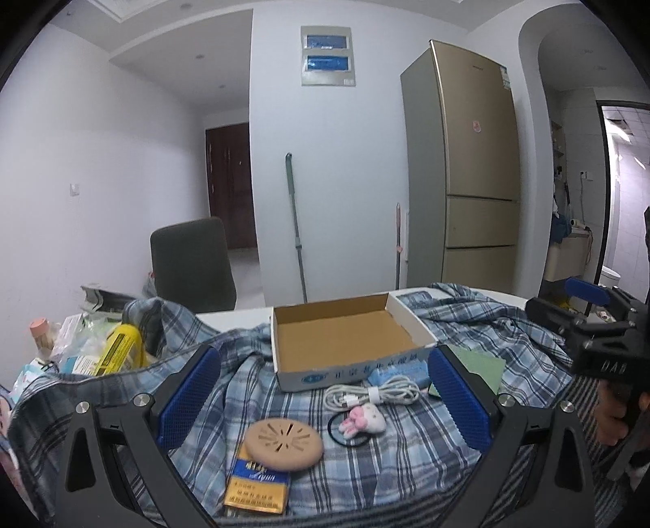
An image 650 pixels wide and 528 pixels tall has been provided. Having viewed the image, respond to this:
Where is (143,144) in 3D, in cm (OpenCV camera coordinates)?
(-182.1, -129.7, 175.7)

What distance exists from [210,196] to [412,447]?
4.38m

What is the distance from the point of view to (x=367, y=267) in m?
1.61

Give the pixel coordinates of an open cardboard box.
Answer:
[344, 338]

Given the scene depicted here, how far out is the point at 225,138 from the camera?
347.9 centimetres

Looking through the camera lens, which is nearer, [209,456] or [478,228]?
[209,456]

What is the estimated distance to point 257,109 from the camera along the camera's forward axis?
3.997 ft

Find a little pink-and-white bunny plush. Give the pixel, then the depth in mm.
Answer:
(362, 420), 239 mm

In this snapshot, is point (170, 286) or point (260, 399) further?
point (170, 286)

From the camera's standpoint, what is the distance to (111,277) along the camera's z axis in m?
1.45

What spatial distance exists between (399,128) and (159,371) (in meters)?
1.65

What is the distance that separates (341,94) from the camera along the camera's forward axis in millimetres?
1230

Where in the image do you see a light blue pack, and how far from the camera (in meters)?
[399, 372], 0.310 meters

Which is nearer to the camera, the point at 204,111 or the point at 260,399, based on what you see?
the point at 260,399

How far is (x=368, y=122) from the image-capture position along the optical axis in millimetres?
1307

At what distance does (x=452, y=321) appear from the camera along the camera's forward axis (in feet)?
1.50

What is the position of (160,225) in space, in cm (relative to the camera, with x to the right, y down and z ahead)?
(-181.9, -54.2, 230.1)

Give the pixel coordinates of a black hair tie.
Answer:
[337,434]

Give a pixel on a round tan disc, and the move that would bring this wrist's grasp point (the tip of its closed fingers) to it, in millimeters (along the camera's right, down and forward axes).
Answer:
(284, 444), offset (-40, 138, 78)

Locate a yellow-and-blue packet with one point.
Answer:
(258, 485)

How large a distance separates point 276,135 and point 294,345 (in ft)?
4.27

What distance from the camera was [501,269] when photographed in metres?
1.16

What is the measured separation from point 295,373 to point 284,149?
135.0 centimetres
